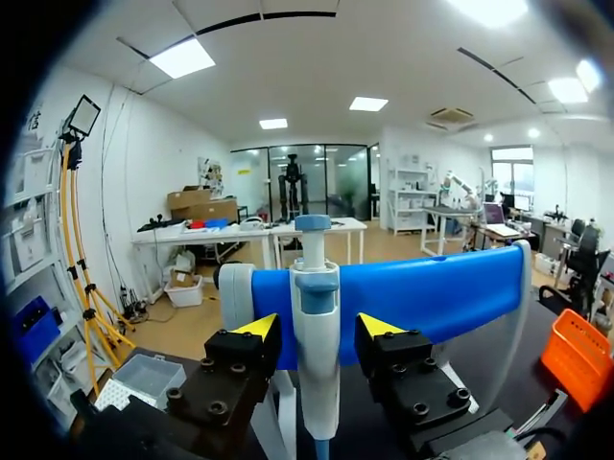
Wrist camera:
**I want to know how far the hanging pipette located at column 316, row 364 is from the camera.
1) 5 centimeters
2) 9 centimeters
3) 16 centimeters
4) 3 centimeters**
2

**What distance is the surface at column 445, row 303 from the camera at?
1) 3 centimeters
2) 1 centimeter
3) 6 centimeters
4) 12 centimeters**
4

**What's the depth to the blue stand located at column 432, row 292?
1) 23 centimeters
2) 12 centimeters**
2

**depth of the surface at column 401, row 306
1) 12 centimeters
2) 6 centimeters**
1

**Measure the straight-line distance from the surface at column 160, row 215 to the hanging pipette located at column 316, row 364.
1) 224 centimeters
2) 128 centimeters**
1

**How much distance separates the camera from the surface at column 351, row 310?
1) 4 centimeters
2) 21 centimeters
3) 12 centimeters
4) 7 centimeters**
3

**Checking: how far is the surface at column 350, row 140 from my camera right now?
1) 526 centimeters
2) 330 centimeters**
1

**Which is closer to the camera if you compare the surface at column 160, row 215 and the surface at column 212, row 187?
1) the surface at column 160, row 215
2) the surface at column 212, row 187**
1

